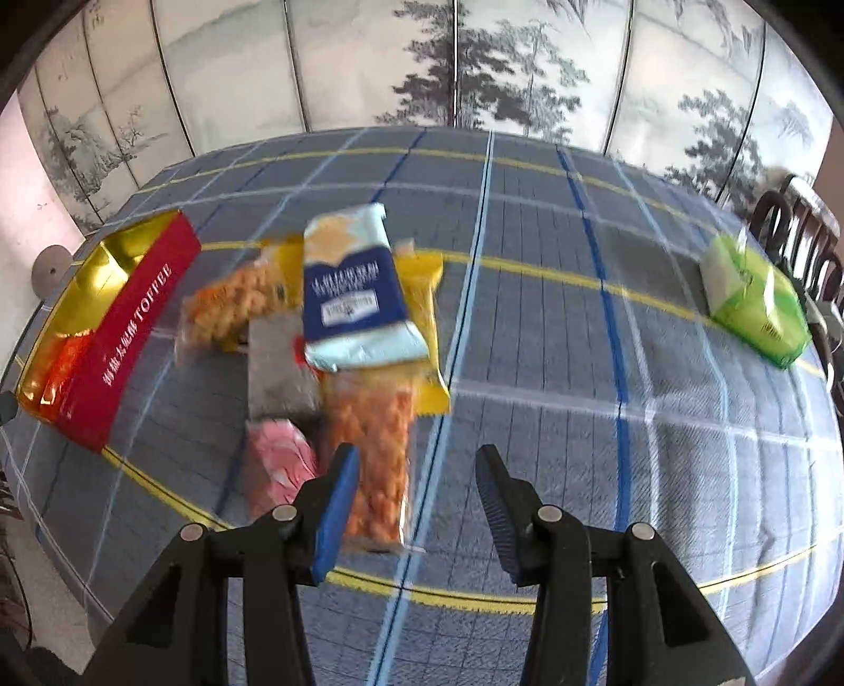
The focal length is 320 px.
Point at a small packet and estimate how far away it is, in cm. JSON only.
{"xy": [356, 311], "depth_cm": 15.9}
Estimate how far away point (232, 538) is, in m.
0.07
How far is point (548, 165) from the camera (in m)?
0.34
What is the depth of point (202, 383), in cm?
18.0
